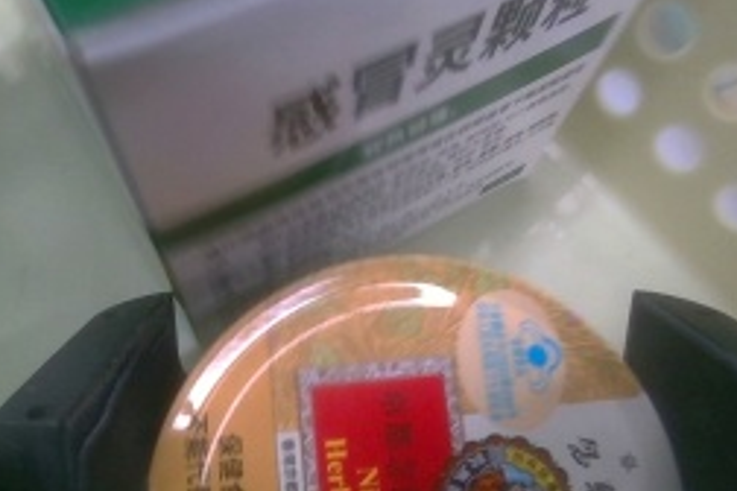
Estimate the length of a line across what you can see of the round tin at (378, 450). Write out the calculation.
Real size ≈ 6.0 cm
Edges: (156, 450), (668, 450)
Size in the image = 668 - 156 = 512 px
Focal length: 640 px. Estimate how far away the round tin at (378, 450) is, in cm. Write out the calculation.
Depth = focal length · real size / size in the image = 640 · 6.0 / 512 = 7.5 cm
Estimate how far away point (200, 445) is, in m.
0.072
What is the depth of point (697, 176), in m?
0.117
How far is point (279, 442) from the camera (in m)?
0.072
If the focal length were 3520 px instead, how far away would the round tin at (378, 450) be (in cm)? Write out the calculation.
Depth = focal length · real size / size in the image = 3520 · 6.0 / 512 = 41.2 cm
